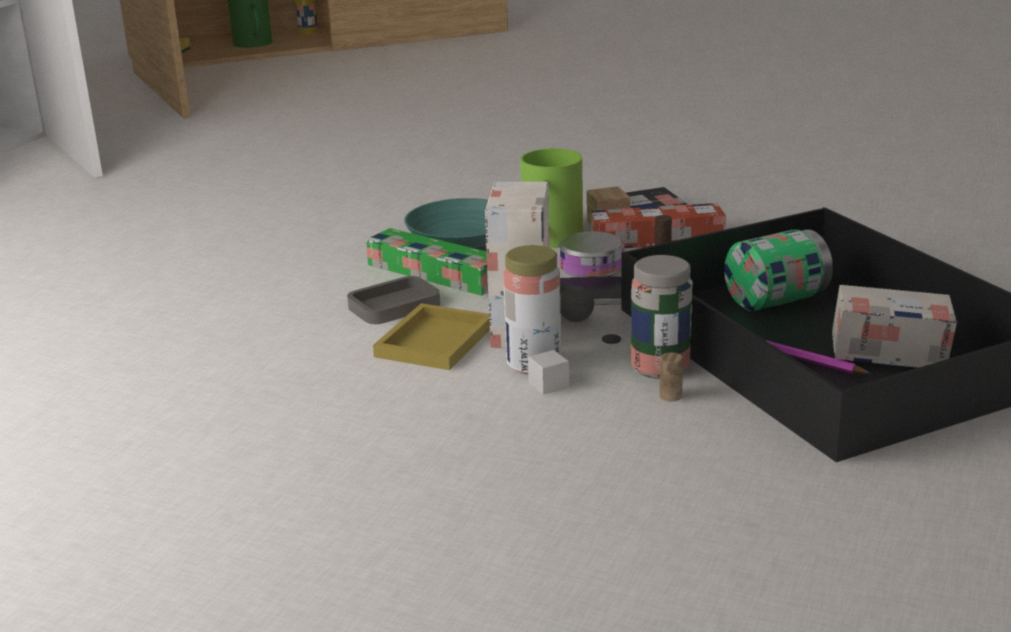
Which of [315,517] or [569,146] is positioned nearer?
[315,517]

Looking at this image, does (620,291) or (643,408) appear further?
(620,291)

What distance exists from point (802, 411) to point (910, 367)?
20.0cm

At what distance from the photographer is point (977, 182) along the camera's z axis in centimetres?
189.8

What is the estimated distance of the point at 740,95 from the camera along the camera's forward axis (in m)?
2.387

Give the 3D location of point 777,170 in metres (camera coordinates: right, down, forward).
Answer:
(0.426, -0.228, 1.983)

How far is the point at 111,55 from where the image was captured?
9.412 feet

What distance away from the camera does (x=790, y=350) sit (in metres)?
1.390

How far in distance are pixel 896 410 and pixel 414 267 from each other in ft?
2.185

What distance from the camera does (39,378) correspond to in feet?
4.650

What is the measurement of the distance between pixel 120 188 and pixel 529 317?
0.942 metres

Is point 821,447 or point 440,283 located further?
point 440,283

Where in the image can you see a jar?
[531,304]

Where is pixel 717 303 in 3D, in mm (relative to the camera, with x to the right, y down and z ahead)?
(256, -15, 1529)

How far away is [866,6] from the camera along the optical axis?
3073mm

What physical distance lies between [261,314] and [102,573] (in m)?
0.524

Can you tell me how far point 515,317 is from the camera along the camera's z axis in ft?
4.444

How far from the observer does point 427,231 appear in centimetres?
177.0
